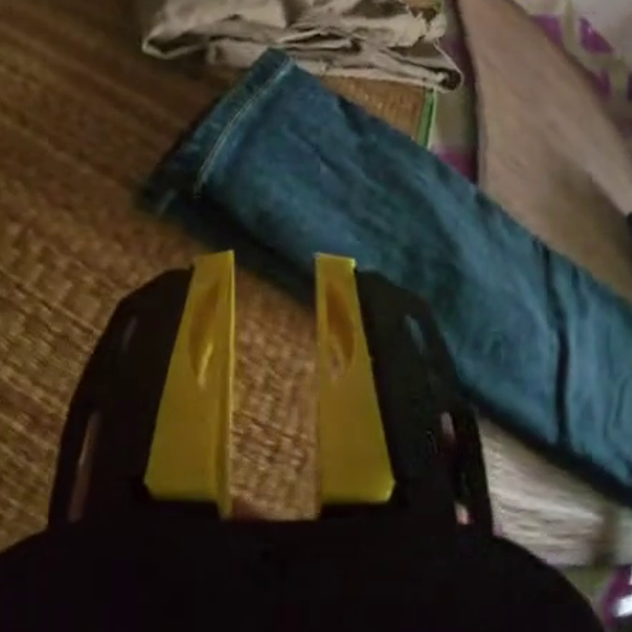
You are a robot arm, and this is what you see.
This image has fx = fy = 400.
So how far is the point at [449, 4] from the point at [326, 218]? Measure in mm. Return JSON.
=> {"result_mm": 1046}
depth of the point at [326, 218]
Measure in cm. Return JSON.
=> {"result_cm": 29.8}
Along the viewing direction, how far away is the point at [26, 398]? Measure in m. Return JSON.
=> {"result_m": 0.174}
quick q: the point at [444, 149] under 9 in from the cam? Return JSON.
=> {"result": false}
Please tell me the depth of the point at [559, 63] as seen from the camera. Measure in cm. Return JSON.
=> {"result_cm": 133.7}
